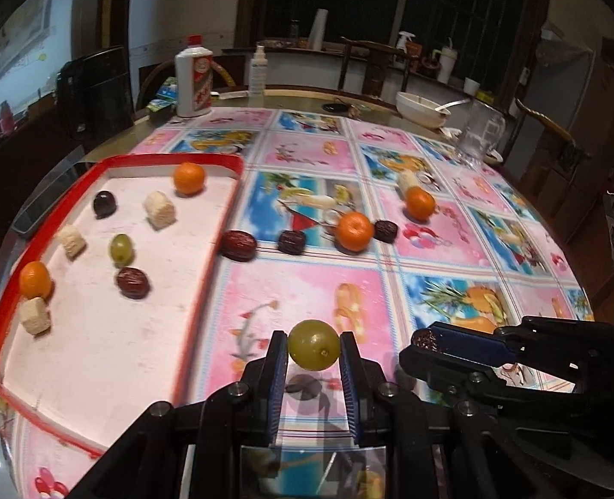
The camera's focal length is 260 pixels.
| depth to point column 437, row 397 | 5.8 in |
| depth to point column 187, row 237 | 8.7 in |
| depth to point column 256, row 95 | 25.5 in |
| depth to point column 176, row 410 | 2.6 in |
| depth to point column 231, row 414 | 2.5 in |
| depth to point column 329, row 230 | 10.0 in |
